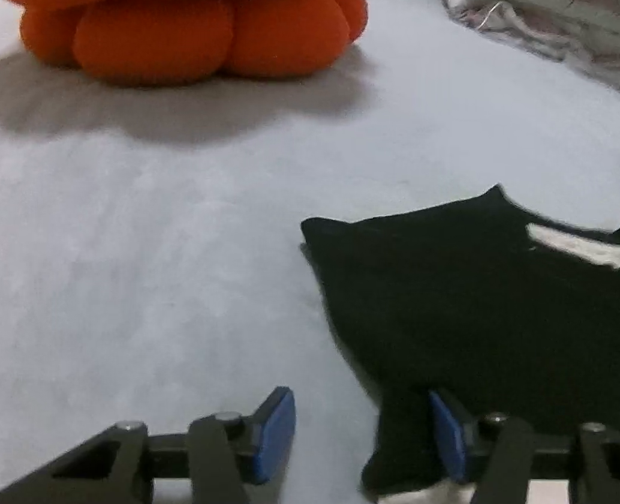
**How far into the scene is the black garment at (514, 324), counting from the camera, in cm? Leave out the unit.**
20.0

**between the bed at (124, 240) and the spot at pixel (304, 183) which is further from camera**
spot at pixel (304, 183)

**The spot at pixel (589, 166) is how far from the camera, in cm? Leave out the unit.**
40.7

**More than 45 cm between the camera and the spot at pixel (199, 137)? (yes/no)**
no

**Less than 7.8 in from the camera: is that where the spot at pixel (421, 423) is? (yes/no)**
yes

